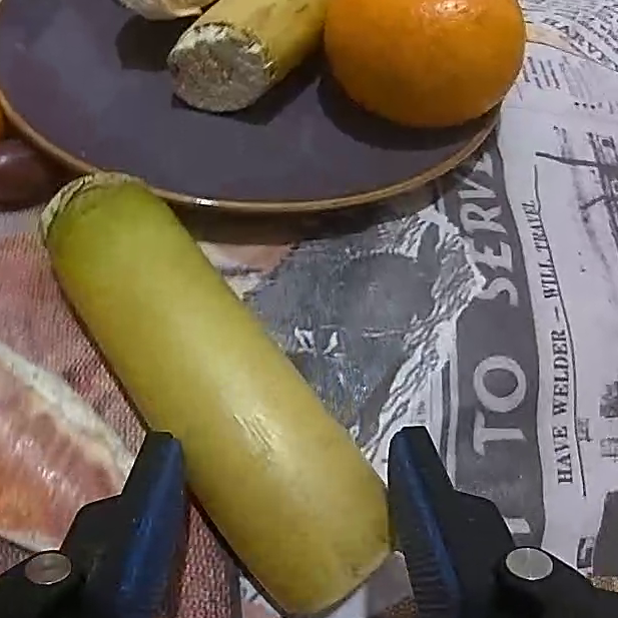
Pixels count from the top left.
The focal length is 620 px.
- Right or left? Which way must the dark round plate at pixel (77,73) be moved for it to appear horizontally centred in the photo?
Options: left | right
- right
- Toward the long yellow-green fruit at pixel (277,476) in the image: is the dark round plate at pixel (77,73) moved up or down?
Options: down | up
- down
- For the dark round plate at pixel (77,73), the stationary target, which direction must the long yellow-green fruit at pixel (277,476) be moved horizontally in the image?
Options: right | left
- left
